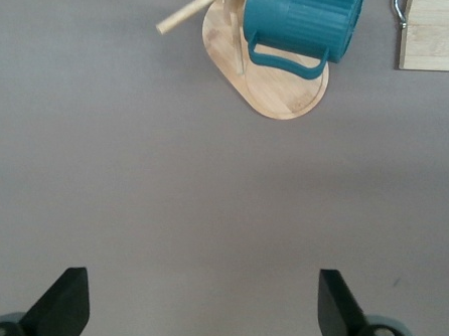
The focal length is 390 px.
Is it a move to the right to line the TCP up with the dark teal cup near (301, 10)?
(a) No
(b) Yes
b
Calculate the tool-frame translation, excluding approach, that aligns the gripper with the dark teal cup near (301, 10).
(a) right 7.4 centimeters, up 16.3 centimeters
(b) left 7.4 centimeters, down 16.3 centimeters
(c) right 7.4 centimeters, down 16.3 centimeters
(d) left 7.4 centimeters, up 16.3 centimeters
a
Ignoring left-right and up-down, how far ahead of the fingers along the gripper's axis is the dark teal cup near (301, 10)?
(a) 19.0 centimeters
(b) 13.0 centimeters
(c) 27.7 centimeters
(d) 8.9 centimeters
a
